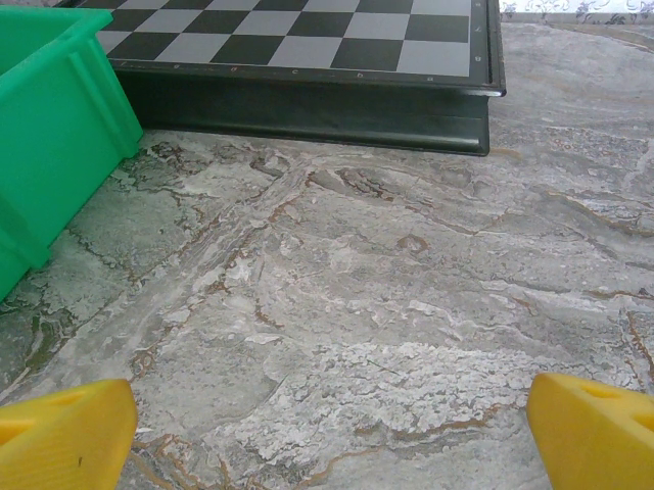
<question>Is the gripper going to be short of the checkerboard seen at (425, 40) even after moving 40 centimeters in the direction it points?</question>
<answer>No.</answer>
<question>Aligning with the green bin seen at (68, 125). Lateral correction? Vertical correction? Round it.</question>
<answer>14 centimeters left and 4 centimeters up in the gripper's frame.</answer>
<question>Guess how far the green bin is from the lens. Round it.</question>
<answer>Approximately 21 centimeters.</answer>
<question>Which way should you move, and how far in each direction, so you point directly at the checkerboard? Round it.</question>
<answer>The offset is 6 centimeters right and 8 centimeters up.</answer>
